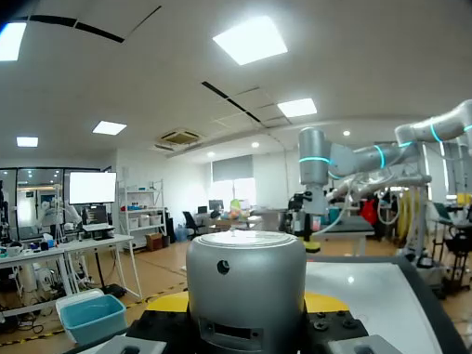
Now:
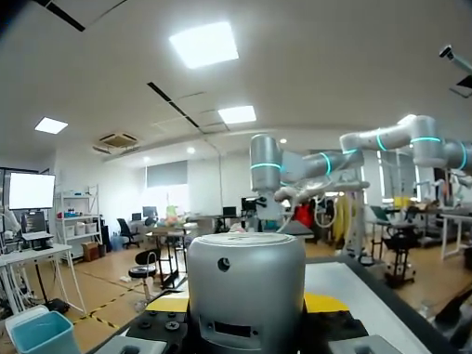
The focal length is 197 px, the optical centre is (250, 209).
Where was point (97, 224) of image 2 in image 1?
[161, 216]
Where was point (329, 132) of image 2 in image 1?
[392, 122]
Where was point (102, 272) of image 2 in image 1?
[164, 261]
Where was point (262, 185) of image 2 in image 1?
[309, 179]
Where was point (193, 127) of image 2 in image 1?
[255, 122]
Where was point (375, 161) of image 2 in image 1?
[438, 153]
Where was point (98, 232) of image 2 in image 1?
[162, 224]
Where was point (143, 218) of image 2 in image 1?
[209, 211]
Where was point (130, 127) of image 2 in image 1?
[191, 125]
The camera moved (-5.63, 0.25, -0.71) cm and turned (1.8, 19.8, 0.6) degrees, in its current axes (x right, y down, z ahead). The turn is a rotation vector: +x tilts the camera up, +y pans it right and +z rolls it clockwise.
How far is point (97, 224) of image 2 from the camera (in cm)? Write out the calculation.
Match in image 1: (161, 216)
Lens distortion: too large to triangulate
Depth ≈ 382.9 cm
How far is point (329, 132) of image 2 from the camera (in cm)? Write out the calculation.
Match in image 1: (392, 122)
Lens distortion: too large to triangulate
Depth ≈ 391.8 cm
